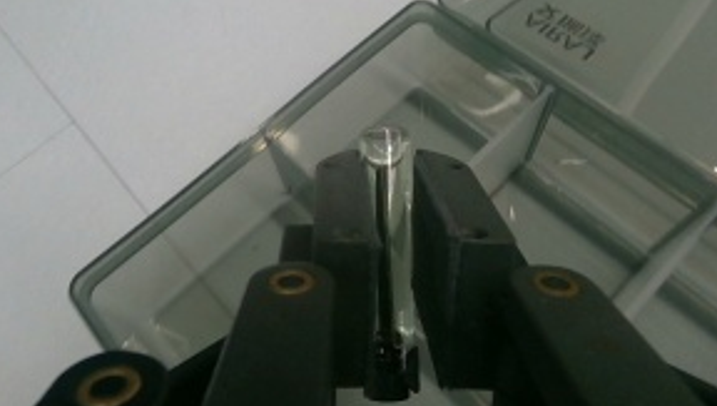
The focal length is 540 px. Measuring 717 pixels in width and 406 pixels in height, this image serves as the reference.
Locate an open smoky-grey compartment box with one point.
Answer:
(185, 235)

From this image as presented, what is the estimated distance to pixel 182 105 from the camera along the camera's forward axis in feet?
0.67

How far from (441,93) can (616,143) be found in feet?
0.22

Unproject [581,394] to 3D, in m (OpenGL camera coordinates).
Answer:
(0.021, -0.018, -0.053)

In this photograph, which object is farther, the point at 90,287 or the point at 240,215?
the point at 240,215

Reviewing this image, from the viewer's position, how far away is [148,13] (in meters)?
0.23

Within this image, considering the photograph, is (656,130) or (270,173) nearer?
(270,173)

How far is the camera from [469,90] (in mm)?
196

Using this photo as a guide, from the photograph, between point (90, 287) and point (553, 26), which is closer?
point (90, 287)

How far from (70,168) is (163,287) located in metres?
0.06

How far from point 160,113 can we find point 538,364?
180mm

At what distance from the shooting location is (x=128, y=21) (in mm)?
225

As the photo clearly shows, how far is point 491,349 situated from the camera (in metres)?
0.07

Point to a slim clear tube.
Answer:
[387,200]

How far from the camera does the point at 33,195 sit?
7.57 inches

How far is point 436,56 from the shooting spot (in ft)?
0.67

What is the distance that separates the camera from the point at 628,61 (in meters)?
0.19

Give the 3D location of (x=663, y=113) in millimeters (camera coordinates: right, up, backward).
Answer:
(103, 30, -184)

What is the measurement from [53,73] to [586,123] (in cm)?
20.2
